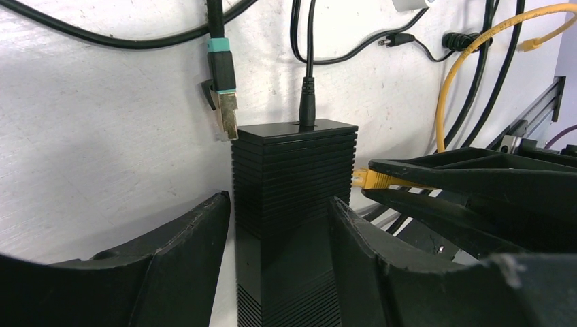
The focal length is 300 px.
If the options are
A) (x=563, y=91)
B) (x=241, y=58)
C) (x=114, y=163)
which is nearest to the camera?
(x=114, y=163)

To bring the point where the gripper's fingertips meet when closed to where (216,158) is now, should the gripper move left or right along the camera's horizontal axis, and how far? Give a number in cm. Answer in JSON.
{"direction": "left", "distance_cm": 2.9}

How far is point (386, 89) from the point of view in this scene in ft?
0.722

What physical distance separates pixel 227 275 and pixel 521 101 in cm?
50.7

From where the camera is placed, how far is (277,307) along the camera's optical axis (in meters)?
0.160

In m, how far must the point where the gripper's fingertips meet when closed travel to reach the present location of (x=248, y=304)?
0.063

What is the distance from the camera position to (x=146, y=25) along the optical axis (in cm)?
11.3

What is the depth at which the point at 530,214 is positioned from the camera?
0.154 metres

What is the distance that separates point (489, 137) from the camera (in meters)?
0.390

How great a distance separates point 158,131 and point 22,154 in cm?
4.5

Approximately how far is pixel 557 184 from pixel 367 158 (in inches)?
4.44

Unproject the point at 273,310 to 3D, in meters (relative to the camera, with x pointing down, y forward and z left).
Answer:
(0.077, 0.158, 0.007)

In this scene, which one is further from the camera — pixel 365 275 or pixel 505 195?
pixel 505 195

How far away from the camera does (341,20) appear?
0.577 ft

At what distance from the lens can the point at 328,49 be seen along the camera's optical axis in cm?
17.5

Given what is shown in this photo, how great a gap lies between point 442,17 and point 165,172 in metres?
0.255

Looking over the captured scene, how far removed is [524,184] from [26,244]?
213 mm

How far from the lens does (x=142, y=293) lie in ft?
0.212

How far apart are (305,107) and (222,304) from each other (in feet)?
0.393

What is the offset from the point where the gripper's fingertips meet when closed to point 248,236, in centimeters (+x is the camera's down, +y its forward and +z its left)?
(1.9, 0.1, 1.5)

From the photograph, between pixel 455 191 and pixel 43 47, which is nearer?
pixel 43 47

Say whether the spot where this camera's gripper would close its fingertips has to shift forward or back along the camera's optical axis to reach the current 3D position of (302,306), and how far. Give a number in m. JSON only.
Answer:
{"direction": "forward", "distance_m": 0.023}

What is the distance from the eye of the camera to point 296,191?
0.148 m

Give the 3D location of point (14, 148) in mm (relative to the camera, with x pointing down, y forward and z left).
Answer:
(-6, 97, 91)

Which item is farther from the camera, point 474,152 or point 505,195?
point 474,152

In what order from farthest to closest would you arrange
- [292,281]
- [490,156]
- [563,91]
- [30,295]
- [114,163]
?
1. [563,91]
2. [490,156]
3. [292,281]
4. [114,163]
5. [30,295]

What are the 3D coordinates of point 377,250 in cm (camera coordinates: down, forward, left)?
(2.2, 7.9, -2.4)
